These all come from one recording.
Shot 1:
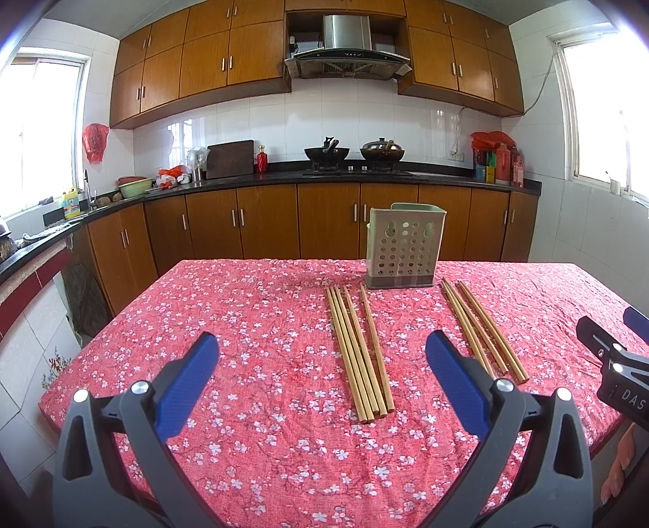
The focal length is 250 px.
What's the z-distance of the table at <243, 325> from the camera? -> Roughly 33.6cm.
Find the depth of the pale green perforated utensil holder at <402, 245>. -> Roughly 40.0cm.
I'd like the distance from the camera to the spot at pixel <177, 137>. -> Roughly 173.4cm.
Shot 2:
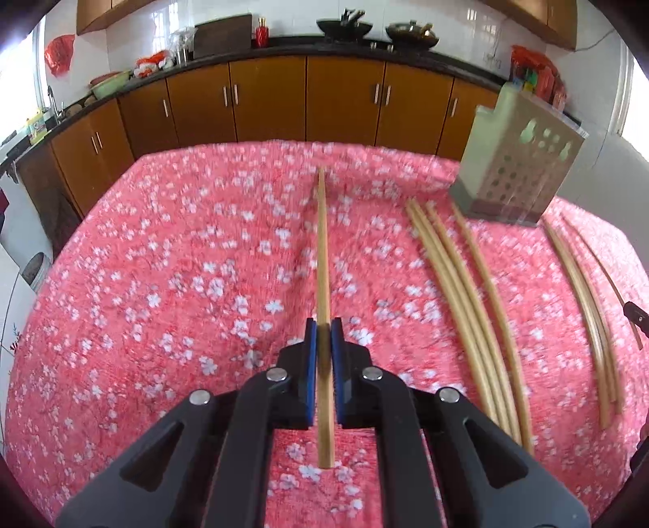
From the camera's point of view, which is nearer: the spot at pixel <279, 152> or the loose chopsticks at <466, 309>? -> The loose chopsticks at <466, 309>.
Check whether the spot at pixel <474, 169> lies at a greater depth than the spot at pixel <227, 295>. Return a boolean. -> True
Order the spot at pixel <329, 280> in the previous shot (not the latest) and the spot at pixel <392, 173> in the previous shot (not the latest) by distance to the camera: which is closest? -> The spot at pixel <329, 280> in the previous shot (not the latest).
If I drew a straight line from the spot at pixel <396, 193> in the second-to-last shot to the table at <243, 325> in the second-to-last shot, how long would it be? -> Roughly 133.7cm.
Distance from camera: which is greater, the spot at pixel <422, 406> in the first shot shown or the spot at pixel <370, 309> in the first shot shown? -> The spot at pixel <370, 309> in the first shot shown.
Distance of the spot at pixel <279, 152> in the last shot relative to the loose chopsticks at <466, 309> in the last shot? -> Roughly 26.2cm.
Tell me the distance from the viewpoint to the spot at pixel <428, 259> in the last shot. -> Roughly 18.1cm.
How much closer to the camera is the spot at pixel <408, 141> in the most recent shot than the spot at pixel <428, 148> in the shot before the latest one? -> 61.7cm.
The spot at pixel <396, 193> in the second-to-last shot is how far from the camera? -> Roughly 143.3cm.
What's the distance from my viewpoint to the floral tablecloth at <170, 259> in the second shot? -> Roughly 16.8cm.
